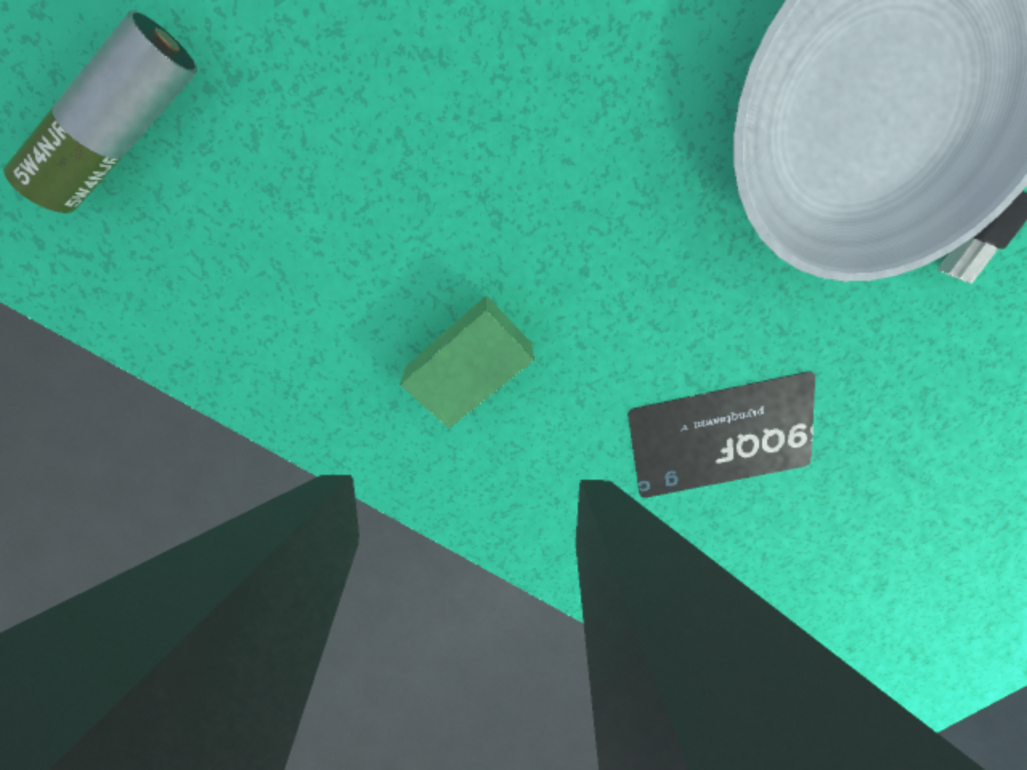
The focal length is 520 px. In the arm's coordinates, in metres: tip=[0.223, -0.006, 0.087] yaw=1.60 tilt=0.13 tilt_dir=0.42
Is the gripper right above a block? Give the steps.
Block: at (467, 363)
Spot straight below the gripper: (478, 329)
Gap right in the picture ≈ -0.005 m
Gap up in the picture ≈ -0.014 m
Picture right, in the arm's axes = (cos(yaw), sin(yaw)) = (cos(1.60), sin(1.60)) = (-0.029, 1.000)
Picture up, in the arm's axes = (-sin(yaw), cos(yaw)) = (-1.000, -0.029)
Move = gap right × picture right + gap up × picture up = -0.005 × (-0.029, 1.000) + (-0.014) × (-1.000, -0.029) = (0.014, -0.005) m
Goal = tip + move = (0.223, -0.006) + (0.014, -0.005) = (0.237, -0.011) m
Distance to move = √(0.014² + (-0.005)²) = 0.015 m
Lined up (within 0.02 m)? 0.015 < 0.02, so yes
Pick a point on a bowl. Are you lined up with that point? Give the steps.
Bowl: at (883, 130)
Spot straight below the gripper: (478, 329)
Gap right in the picture ≈ 0.146 m
Gap up in the picture ≈ 0.072 m
Picture right, in the arm's axes = (cos(yaw), sin(yaw)) = (cos(1.60), sin(1.60)) = (-0.029, 1.000)
Picture up, in the arm's axes = (-sin(yaw), cos(yaw)) = (-1.000, -0.029)
Move = gap right × picture right + gap up × picture up = 0.146 × (-0.029, 1.000) + 0.072 × (-1.000, -0.029) = (-0.076, 0.144) m
Goal = tip + move = (0.223, -0.006) + (-0.076, 0.144) = (0.147, 0.138) m
Distance to move = √((-0.076)² + 0.144²) = 0.163 m
Lined up (within 0.02 m)? 0.163 ≥ 0.02, so no
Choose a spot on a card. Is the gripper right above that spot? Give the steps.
Card: at (722, 435)
Spot straight below the gripper: (478, 329)
Gap right in the picture ≈ 0.115 m
Gap up in the picture ≈ -0.060 m
Picture right, in the arm's axes = (cos(yaw), sin(yaw)) = (cos(1.60), sin(1.60)) = (-0.029, 1.000)
Picture up, in the arm's axes = (-sin(yaw), cos(yaw)) = (-1.000, -0.029)
Move = gap right × picture right + gap up × picture up = 0.115 × (-0.029, 1.000) + (-0.060) × (-1.000, -0.029) = (0.057, 0.117) m
Goal = tip + move = (0.223, -0.006) + (0.057, 0.117) = (0.280, 0.111) m
Distance to move = √(0.057² + 0.117²) = 0.130 m
Lined up (within 0.02 m)? 0.130 ≥ 0.02, so no
